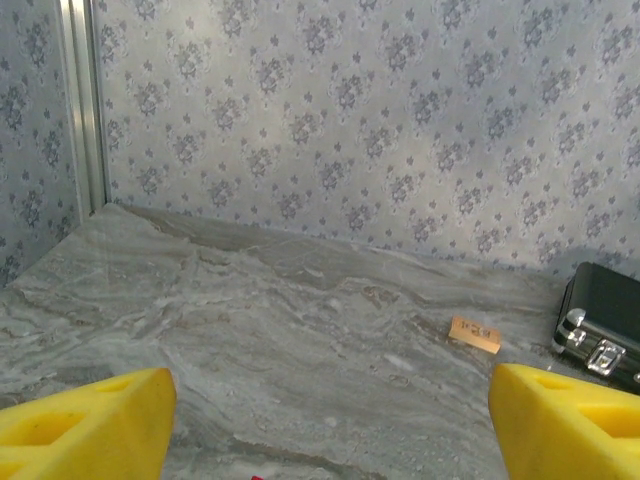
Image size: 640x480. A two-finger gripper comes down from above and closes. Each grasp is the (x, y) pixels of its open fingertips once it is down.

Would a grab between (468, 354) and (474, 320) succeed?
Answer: Yes

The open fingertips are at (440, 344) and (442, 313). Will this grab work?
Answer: No

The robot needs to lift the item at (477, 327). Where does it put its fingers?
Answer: [[443, 322], [504, 353]]

